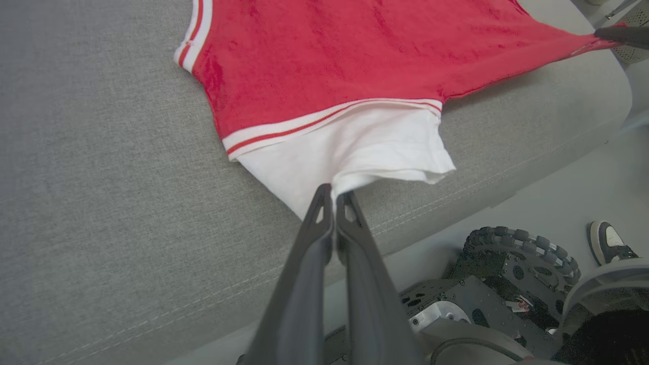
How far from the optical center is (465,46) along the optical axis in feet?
0.906

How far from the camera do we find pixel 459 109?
25.9cm

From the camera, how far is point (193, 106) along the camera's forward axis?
0.180 metres

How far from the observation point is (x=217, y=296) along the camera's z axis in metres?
0.164

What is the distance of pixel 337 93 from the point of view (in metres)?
0.205

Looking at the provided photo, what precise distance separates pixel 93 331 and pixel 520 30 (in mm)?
514

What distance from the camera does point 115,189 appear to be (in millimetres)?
155

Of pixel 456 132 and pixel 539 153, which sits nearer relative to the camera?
pixel 456 132

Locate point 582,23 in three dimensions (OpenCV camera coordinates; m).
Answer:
(0.461, -0.269, 0.413)

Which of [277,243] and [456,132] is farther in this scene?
[456,132]

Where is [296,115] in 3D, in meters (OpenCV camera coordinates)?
(-0.021, -0.044, 0.187)

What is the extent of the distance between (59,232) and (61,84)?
0.101 m

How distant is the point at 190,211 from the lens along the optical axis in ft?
0.543

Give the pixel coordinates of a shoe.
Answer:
(608, 244)

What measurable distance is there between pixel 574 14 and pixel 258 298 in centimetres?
66.3

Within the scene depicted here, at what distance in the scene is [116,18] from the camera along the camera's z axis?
0.182 m

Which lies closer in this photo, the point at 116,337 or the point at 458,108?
the point at 116,337

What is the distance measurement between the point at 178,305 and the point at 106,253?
0.055 meters
